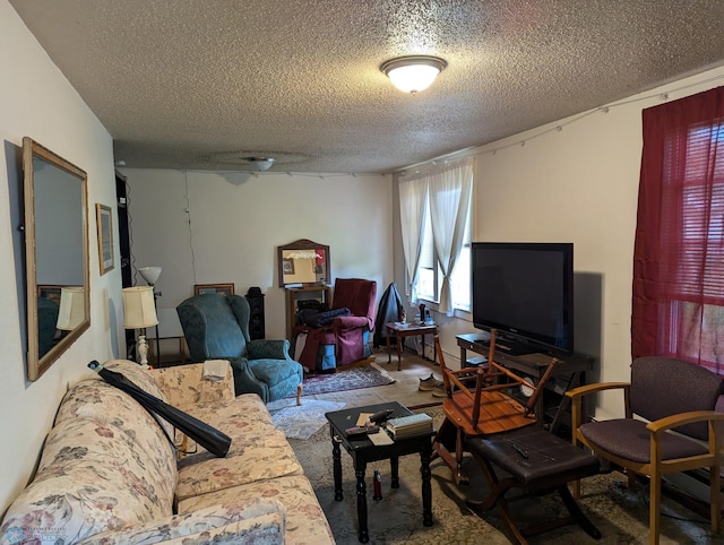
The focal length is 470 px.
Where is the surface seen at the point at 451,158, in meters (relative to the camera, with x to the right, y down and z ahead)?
(0.94, -1.19, 4.89)

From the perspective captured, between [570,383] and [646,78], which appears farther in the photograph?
[570,383]

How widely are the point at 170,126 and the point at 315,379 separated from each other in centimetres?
283

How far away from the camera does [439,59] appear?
7.08 ft

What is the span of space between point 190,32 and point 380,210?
4.58m

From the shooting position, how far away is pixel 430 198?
5.21m

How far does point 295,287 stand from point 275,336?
67 centimetres

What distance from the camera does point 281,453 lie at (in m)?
2.30

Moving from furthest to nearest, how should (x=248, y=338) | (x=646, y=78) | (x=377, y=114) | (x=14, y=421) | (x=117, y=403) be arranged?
(x=248, y=338) → (x=377, y=114) → (x=646, y=78) → (x=117, y=403) → (x=14, y=421)

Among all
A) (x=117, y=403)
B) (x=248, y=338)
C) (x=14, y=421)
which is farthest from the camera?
(x=248, y=338)

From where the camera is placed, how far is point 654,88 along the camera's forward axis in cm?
271

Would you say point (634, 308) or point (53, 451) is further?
point (634, 308)

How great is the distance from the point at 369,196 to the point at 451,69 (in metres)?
3.95

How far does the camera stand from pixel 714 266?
2.41 meters

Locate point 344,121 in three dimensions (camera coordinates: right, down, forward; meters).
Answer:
(-0.13, -1.09, 3.35)

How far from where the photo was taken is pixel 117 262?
3758mm

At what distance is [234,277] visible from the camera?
5.77 m

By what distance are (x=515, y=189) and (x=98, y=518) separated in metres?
3.67

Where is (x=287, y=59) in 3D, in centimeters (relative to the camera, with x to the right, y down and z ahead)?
(-34, -98, 214)

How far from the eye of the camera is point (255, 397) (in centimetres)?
312

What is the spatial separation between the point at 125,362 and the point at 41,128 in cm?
135

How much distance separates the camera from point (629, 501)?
8.45 feet

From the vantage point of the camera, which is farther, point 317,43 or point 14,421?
point 317,43
